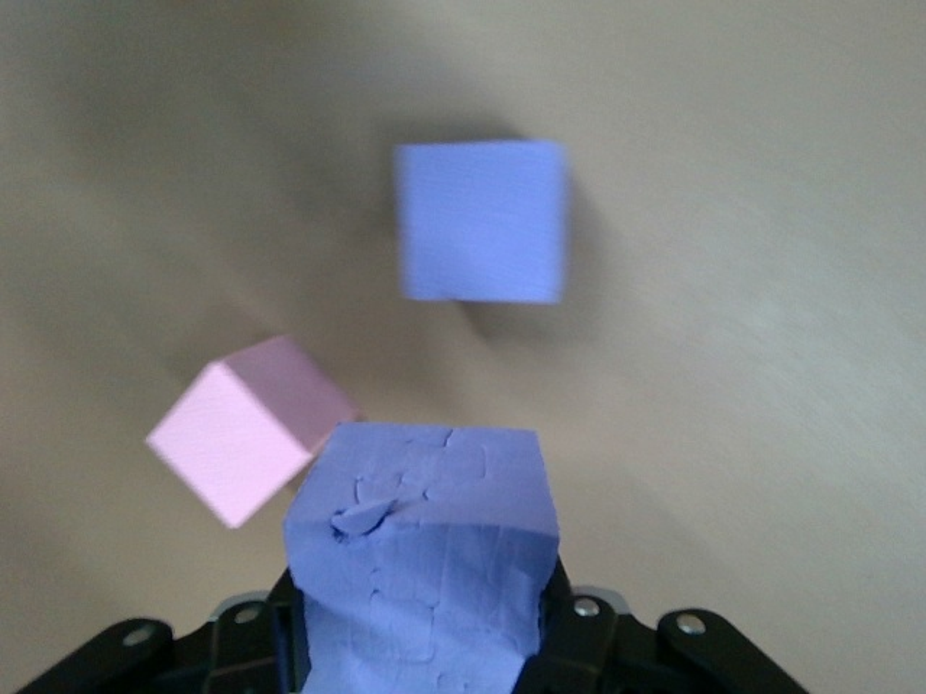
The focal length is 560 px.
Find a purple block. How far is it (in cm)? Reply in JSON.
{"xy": [421, 558], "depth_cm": 12.2}
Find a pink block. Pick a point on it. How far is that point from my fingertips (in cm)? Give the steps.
Where the fingertips would meet: pixel (429, 553), depth ≈ 16.4 cm
Pink block: pixel (245, 427), depth ≈ 25.2 cm
Ahead = object depth - fingertip depth = 25.2 - 16.4 = 8.8 cm
Right of the fingertips ≈ -8.9 cm
Down from the fingertips ≈ -2.5 cm
Straight-line distance = sqrt(ahead^2 + right^2 + down^2) = sqrt(8.8^2 + (-8.9)^2 + (-2.5)^2) = 12.8 cm
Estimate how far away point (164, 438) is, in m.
0.263
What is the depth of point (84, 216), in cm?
31.5
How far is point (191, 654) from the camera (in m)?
0.107
